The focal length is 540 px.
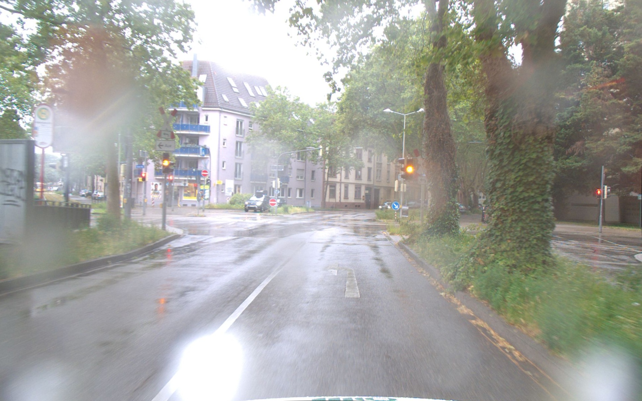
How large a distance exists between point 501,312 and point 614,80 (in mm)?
43249

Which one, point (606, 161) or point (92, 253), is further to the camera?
point (606, 161)

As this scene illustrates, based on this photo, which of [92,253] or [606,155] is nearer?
[92,253]

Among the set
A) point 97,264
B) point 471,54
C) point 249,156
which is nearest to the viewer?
point 471,54

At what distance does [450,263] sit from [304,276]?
2872 millimetres

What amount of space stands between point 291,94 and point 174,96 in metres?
49.6

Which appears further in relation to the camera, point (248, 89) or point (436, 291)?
point (248, 89)

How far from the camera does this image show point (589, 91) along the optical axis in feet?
145

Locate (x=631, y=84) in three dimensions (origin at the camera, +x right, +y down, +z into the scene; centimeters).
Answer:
(2415, -849, 4268)

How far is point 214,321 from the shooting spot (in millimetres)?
6843

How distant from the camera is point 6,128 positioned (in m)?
55.5

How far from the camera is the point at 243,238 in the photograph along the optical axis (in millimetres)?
44762

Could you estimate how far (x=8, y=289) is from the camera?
845 centimetres

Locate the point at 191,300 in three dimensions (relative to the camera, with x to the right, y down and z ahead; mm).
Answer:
(-2034, 1485, 8170)

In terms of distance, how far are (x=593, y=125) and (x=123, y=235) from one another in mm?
40199

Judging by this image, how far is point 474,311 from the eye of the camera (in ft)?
24.9

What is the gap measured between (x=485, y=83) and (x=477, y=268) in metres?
3.17

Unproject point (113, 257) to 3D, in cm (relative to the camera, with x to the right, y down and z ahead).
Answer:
(-485, 130, 1230)

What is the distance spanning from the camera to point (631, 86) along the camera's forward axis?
144ft

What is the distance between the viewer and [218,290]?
9.01 m

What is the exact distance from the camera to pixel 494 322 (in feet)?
22.0

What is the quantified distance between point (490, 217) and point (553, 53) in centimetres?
273

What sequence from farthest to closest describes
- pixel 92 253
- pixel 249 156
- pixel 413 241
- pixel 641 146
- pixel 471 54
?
pixel 249 156 → pixel 641 146 → pixel 413 241 → pixel 92 253 → pixel 471 54
